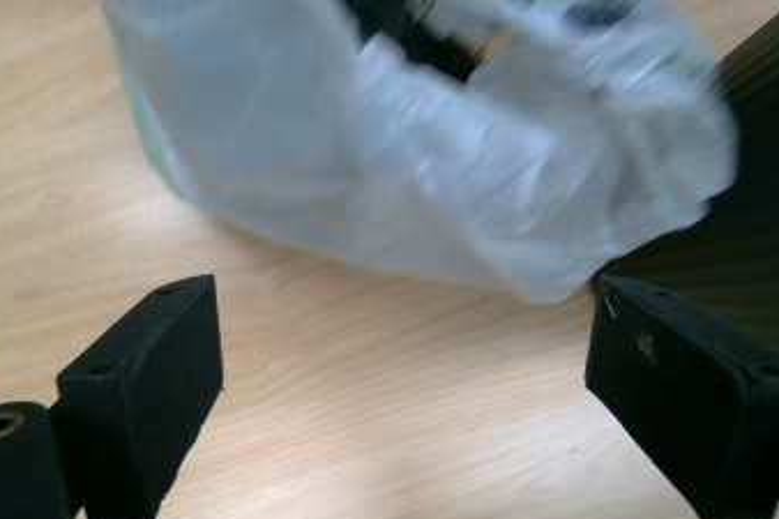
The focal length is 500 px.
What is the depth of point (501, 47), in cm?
17.1
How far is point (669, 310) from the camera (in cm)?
7.9
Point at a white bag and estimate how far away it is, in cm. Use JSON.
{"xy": [496, 181], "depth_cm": 18.1}
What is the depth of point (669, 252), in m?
0.26
